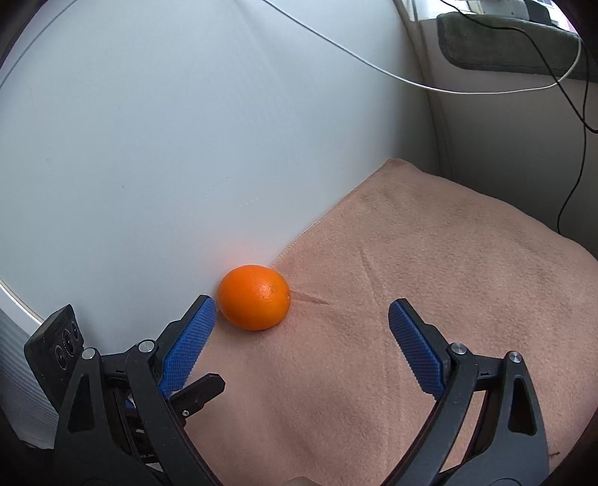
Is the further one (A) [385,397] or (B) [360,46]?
(B) [360,46]

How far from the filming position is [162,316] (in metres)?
0.214

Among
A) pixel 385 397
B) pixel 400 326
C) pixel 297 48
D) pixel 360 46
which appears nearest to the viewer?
pixel 400 326

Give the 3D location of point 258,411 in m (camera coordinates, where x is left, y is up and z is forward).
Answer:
(0.037, -0.154, 0.156)

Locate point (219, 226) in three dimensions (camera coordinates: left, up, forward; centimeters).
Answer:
(7.8, 0.9, 21.3)

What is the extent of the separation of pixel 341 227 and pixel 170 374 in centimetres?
22.5

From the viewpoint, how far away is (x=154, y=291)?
0.654 ft

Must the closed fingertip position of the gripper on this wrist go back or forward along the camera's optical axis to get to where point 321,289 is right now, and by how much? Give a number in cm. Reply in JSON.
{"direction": "forward", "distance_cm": 9.0}

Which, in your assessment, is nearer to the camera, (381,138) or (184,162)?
(184,162)

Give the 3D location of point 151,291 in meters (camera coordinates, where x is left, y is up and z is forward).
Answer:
(0.155, -0.057, 0.197)

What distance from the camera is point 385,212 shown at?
24.4 centimetres

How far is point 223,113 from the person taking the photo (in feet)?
0.556

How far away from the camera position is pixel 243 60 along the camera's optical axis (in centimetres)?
15.3

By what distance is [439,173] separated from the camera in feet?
1.270

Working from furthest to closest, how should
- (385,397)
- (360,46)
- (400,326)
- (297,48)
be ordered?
(360,46) > (297,48) > (385,397) > (400,326)

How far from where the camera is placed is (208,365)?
0.209 m

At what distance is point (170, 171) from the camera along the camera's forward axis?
167mm

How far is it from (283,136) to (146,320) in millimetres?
248

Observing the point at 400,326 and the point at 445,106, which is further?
the point at 445,106

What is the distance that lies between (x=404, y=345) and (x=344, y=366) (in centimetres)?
9.0

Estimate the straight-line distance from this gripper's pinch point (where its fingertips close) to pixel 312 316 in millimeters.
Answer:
85

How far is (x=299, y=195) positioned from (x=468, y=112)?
29.2 cm

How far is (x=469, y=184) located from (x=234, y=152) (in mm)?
395

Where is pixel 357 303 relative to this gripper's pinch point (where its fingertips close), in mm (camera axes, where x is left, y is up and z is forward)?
(-49, -22, 62)

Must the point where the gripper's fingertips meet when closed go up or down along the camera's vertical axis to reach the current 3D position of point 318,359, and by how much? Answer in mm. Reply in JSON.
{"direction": "down", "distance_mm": 67}

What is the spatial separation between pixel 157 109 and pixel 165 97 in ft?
0.039

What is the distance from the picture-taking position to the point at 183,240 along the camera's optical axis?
198mm
